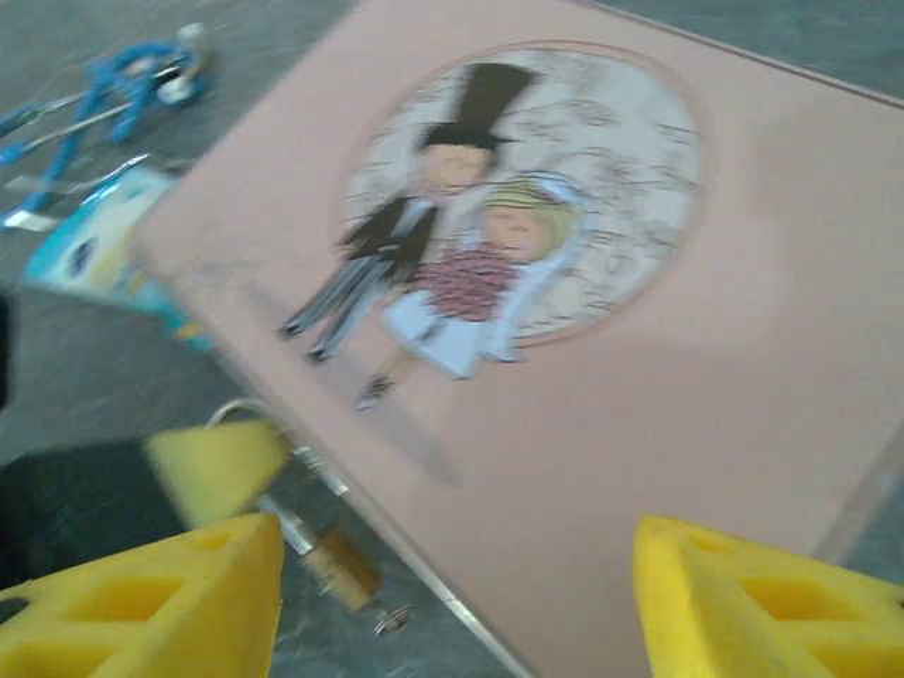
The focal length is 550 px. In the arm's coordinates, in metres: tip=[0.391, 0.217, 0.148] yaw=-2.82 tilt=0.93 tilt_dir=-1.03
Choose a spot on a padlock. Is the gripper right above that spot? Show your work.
Padlock: pixel (341, 561)
Going straight down, the gripper lands at: (514, 558)
Offset right in the picture ≈ -0.067 m
Offset up in the picture ≈ 0.002 m
Picture right, in the arm's axes = (cos(yaw), sin(yaw)) = (cos(-2.82), sin(-2.82)) = (-0.949, -0.316)
Picture up, in the arm's axes = (-sin(yaw), cos(yaw)) = (0.316, -0.949)
Move = offset right × picture right + offset up × picture up = -0.067 × (-0.949, -0.316) + 0.002 × (0.316, -0.949) = (0.064, 0.019) m
New position = tip + move = (0.391, 0.217) + (0.064, 0.019) = (0.455, 0.236) m
Distance to move = √(0.064² + 0.019²) = 0.067 m
Lined up (within 0.02 m)? 0.067 ≥ 0.02, so no
